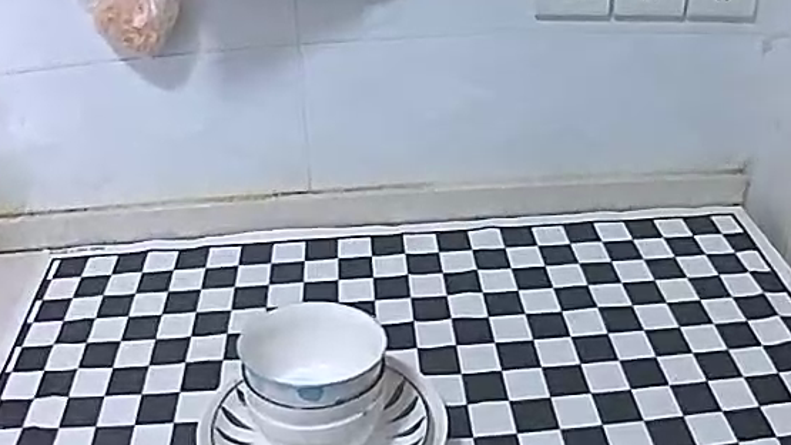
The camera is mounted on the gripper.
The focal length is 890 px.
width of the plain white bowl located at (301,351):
4.1 in.
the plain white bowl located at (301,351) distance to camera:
24.5 in.
